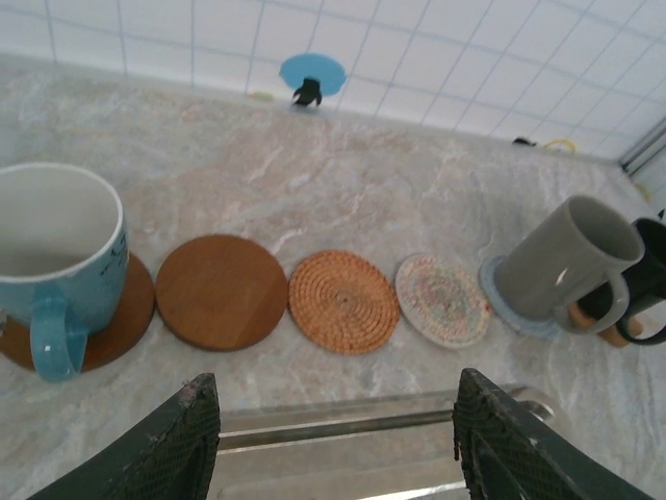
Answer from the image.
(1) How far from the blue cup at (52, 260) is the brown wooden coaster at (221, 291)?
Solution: 12.1 centimetres
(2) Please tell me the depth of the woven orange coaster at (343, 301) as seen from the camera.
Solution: 37.9 centimetres
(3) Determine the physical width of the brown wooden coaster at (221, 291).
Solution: 10.7 centimetres
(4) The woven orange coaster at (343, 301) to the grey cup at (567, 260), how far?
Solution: 20.5 centimetres
